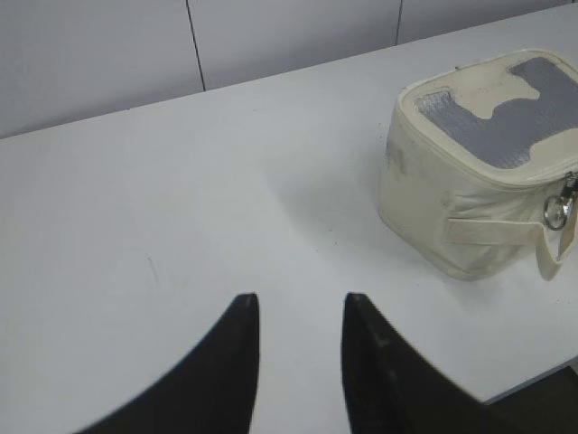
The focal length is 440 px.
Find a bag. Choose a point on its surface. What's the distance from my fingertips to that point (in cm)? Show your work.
Where the fingertips would meet: at (300, 324), depth ~ 12.0 cm
Bag: at (480, 175), depth ~ 33.6 cm
Ahead = object depth - fingertip depth = 33.6 - 12.0 = 21.6 cm
Right of the fingertips ~ 14.0 cm
Down from the fingertips ~ -5.4 cm
Straight-line distance = sqrt(ahead**2 + right**2 + down**2) = sqrt(21.6**2 + 14.0**2 + (-5.4)**2) = 26.3 cm
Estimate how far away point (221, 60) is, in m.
0.681
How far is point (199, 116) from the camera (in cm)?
63.9
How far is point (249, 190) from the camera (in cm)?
52.7
